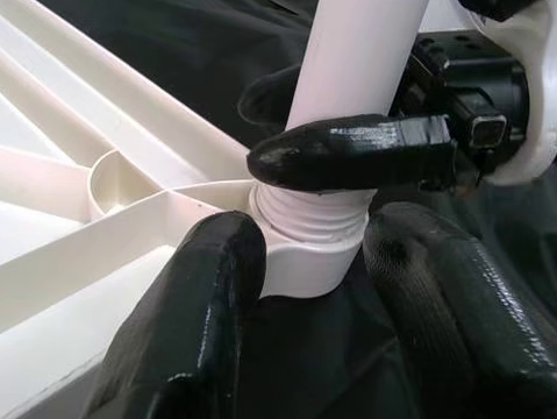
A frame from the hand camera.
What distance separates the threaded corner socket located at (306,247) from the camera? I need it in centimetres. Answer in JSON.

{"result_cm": 18.7}

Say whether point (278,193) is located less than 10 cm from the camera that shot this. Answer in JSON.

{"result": false}

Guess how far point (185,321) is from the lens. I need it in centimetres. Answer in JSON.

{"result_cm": 6.2}

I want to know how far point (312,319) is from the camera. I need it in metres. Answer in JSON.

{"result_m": 0.225}

